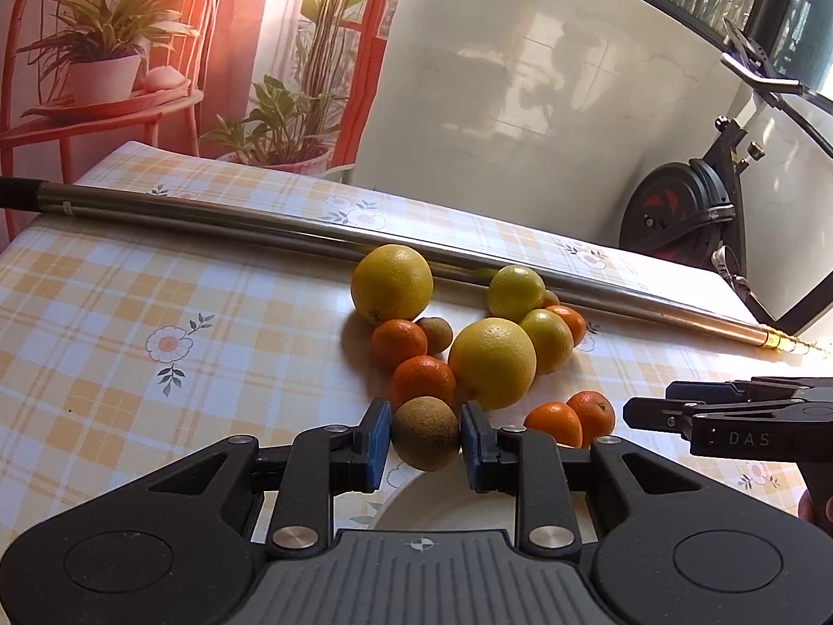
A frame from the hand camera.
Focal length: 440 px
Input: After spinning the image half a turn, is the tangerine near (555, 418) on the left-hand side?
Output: yes
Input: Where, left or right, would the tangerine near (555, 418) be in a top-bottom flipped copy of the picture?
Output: right
